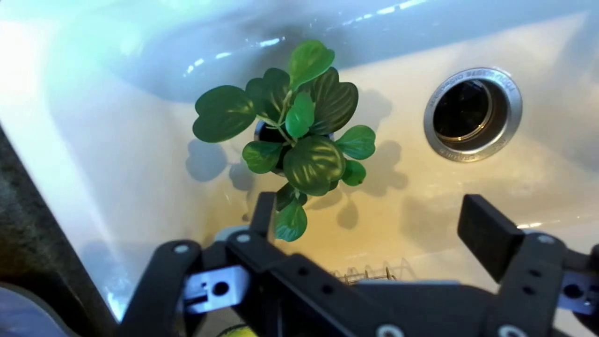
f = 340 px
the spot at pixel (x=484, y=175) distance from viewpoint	43.2 cm
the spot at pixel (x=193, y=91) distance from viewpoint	37.1 cm
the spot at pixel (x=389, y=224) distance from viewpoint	45.8 cm
